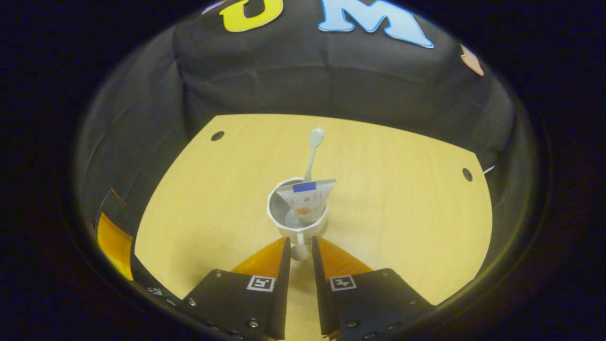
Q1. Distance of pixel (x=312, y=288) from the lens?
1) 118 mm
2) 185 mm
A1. 2

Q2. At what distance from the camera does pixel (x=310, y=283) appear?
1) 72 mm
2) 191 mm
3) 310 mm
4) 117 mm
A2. 2

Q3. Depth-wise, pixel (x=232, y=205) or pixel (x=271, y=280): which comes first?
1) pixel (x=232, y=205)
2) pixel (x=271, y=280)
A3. 2

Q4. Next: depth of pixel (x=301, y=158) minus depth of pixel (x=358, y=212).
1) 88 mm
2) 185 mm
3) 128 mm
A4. 1

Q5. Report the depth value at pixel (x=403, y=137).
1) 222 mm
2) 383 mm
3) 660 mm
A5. 2

